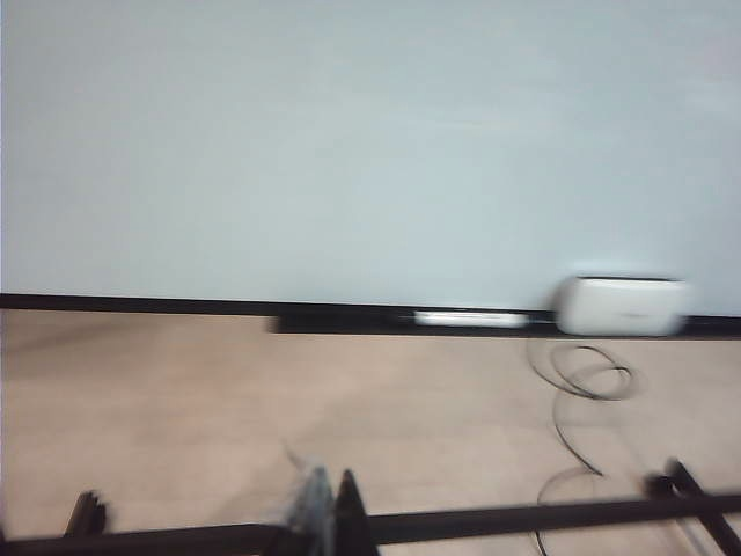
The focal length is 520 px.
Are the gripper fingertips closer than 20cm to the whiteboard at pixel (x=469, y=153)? No.
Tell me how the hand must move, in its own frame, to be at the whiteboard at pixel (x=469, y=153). 8.4cm to the right, 4.9cm down, 39.8cm forward.
